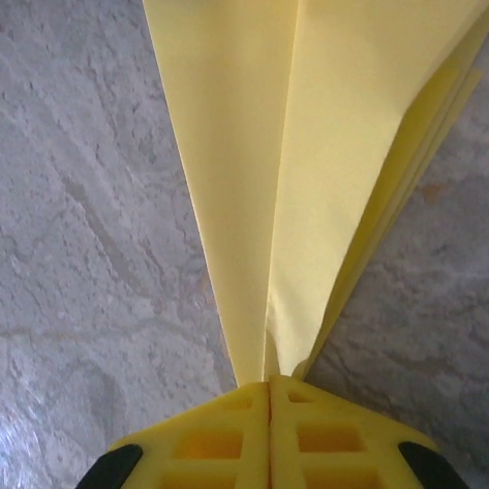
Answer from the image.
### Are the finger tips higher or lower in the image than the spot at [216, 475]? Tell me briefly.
The finger tips are higher in the image.

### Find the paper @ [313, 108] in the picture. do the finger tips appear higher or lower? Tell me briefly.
In the picture, the finger tips appear lower than the paper @ [313, 108].

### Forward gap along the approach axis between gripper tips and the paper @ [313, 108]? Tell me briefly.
23 mm along the approach axis.

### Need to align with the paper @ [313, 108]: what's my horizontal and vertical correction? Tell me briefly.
The move is 9 mm right and 62 mm up.

